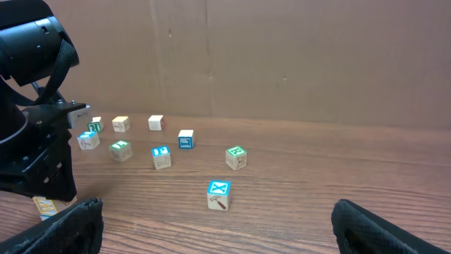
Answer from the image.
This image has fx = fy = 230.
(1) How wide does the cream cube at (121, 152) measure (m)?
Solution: Roughly 0.041 m
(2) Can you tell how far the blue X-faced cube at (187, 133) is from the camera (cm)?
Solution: Roughly 49.3 cm
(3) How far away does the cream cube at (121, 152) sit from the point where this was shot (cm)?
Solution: Roughly 45.3 cm
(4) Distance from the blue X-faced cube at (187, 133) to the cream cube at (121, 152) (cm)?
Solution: Roughly 13.6 cm
